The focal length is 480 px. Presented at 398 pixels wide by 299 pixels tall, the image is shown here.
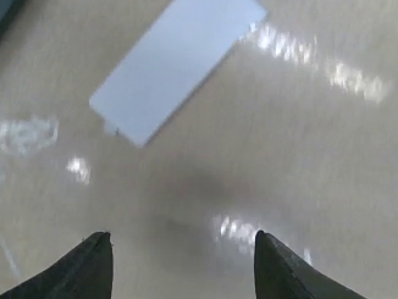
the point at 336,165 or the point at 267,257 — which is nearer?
the point at 267,257

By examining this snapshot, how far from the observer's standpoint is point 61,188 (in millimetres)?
171

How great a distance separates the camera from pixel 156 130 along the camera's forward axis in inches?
6.57

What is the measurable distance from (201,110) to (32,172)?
0.06 metres

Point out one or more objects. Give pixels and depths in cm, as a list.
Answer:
- white cover (177, 50): 16.0 cm

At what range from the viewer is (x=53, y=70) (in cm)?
16.0

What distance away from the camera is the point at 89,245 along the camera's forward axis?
0.419 ft

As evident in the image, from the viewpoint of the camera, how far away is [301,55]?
16.3 centimetres

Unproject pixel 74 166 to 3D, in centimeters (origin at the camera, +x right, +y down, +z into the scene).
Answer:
(-4.4, 0.6, 16.9)

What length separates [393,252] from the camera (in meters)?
0.18

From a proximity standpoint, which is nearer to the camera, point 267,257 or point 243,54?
point 267,257

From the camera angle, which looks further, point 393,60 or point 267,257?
point 393,60

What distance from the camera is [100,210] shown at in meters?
0.17

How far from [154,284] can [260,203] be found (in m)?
0.05

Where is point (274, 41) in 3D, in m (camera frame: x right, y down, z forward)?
(0.024, -0.035, 0.161)

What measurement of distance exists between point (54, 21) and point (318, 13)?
0.279ft

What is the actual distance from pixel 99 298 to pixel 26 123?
0.235ft

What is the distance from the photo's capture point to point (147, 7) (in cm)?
15.6
